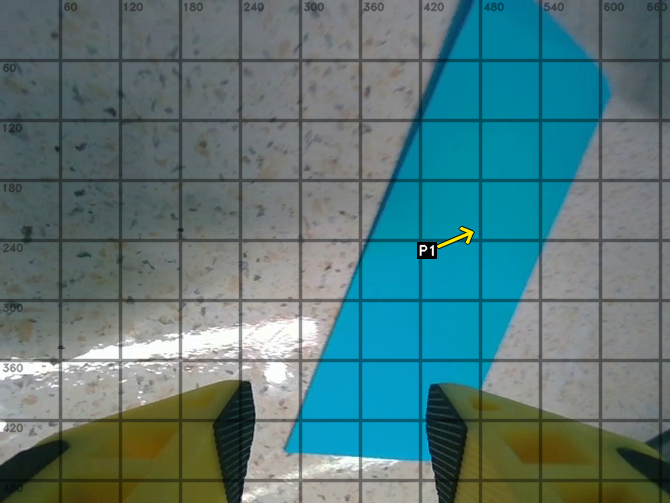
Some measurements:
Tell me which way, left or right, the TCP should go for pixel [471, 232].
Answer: Right, no doubt.
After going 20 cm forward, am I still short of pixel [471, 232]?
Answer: No
